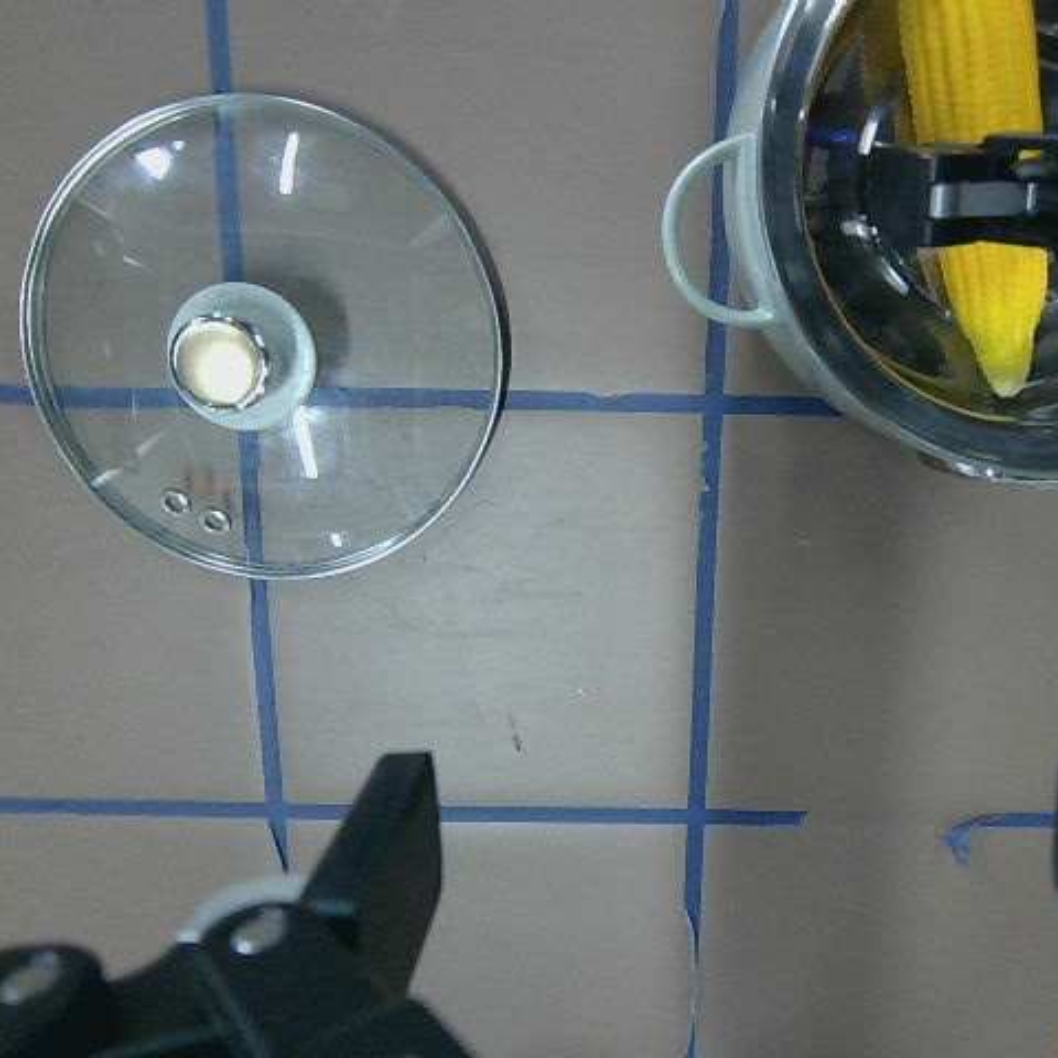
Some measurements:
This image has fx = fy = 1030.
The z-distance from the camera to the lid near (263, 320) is 47.2 cm.
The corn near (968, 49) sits 40.2 cm from the camera.
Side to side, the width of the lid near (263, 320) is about 23.7 cm.
